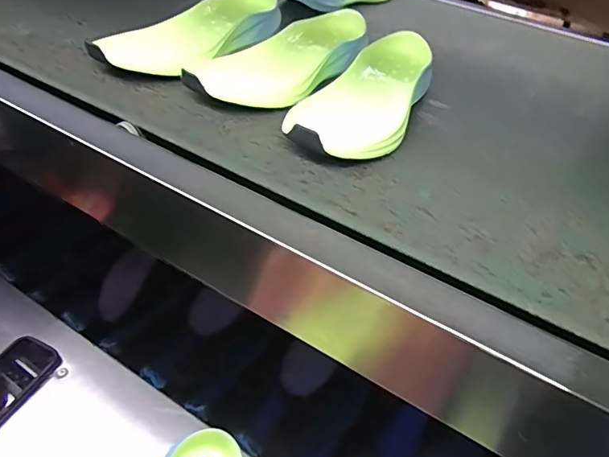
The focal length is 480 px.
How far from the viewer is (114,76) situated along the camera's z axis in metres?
0.534

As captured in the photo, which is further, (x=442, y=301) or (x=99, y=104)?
(x=99, y=104)

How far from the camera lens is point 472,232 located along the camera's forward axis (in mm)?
410

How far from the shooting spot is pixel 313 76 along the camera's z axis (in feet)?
1.812

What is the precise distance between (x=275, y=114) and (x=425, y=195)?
182mm

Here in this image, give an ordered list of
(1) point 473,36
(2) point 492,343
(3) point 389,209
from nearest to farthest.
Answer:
1. (2) point 492,343
2. (3) point 389,209
3. (1) point 473,36

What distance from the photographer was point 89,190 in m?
0.789

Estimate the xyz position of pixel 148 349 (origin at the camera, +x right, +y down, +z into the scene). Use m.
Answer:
(-0.267, 0.207, 0.799)

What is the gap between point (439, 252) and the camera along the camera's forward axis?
382mm

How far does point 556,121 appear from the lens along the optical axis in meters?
0.593

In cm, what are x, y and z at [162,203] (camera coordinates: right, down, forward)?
(-25.2, -4.5, 83.0)

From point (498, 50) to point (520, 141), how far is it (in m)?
0.297

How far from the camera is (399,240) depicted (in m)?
0.386

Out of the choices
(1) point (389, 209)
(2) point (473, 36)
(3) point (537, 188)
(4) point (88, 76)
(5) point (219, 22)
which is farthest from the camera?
(2) point (473, 36)

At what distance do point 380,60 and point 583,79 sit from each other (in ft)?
1.060

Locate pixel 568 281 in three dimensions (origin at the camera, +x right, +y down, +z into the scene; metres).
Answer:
(0.205, 0.041, 0.378)

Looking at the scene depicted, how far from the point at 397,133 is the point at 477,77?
0.881 ft

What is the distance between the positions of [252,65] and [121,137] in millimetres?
222

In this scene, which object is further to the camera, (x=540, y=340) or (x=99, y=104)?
(x=99, y=104)

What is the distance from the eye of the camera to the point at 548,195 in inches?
18.18

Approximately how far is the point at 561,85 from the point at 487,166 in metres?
0.287

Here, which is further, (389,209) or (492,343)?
(389,209)

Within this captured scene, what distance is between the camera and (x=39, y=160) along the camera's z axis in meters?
0.740
